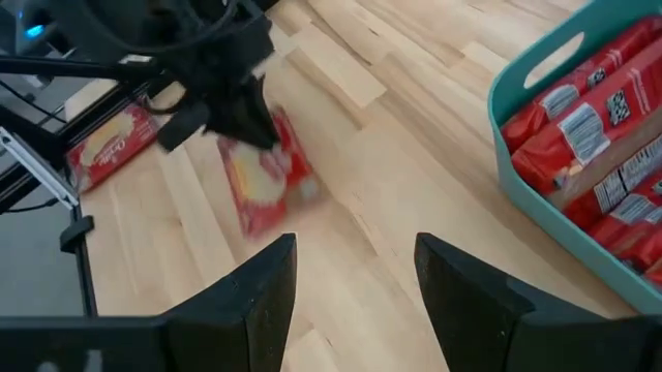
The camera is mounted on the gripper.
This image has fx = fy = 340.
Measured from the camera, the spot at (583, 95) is 25.1 centimeters away.
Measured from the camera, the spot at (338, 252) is 35.5 centimeters away.
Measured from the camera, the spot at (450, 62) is 42.2 centimeters away.
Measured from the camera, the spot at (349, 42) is 49.4 centimeters away.
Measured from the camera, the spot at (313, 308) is 33.7 centimeters away.
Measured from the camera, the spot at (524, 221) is 31.2 centimeters away.
